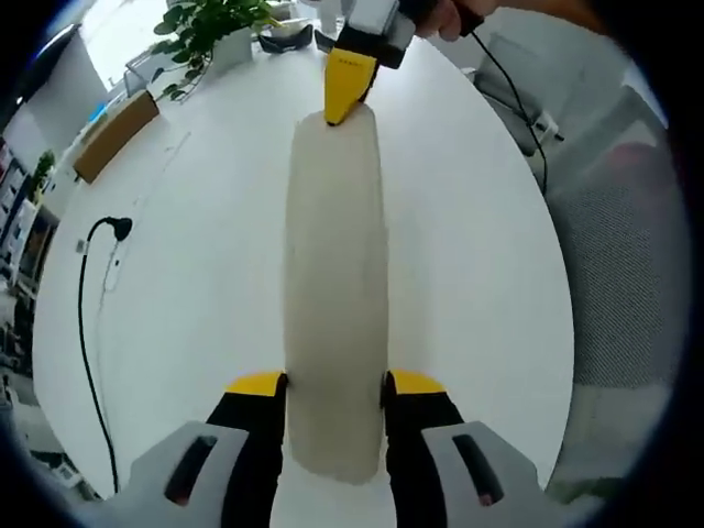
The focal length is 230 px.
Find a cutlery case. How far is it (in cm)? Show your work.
Pixel: (333, 286)
Opposite edges: (284, 295), (387, 295)
Size in pixels = 387 − 284 = 103 px
Real size ≈ 5.0 cm
Depth = focal length × real size ÷ size in pixels = 230 × 5.0 ÷ 103 = 11.2 cm
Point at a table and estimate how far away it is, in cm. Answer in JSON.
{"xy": [187, 275], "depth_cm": 19.7}
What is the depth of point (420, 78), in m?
0.353
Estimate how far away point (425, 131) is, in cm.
26.8
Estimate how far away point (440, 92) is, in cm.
32.6
